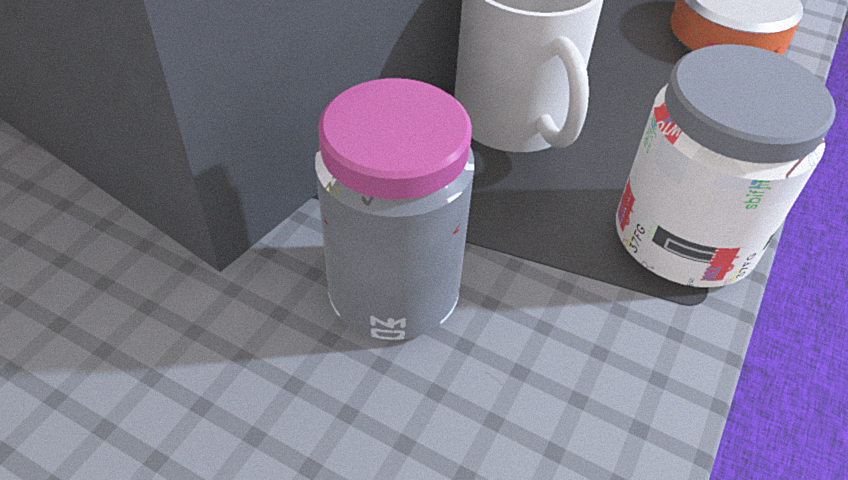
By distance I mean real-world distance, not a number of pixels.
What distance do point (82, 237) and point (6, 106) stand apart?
10.8cm

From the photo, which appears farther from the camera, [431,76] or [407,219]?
[431,76]

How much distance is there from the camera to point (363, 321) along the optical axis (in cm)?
34.1

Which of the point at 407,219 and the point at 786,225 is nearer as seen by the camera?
the point at 407,219

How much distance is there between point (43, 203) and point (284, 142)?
150mm

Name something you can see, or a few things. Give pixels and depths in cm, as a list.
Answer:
- can (736, 23): 49.2 cm

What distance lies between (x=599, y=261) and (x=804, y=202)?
1526 millimetres

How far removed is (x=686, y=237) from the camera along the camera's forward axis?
0.353 meters

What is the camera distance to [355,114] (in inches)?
11.48

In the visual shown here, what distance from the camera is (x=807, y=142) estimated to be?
30.9 cm

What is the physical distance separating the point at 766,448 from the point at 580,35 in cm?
113.1

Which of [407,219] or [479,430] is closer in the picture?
[407,219]

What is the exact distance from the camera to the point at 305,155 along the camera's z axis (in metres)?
0.390

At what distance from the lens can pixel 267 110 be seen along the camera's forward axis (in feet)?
1.134

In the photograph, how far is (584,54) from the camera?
412mm

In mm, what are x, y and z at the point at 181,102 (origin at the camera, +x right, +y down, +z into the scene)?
(-100, -57, 298)

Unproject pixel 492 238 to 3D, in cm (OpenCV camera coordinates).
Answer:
(3.8, -0.1, 40.0)

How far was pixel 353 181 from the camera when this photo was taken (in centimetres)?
27.8
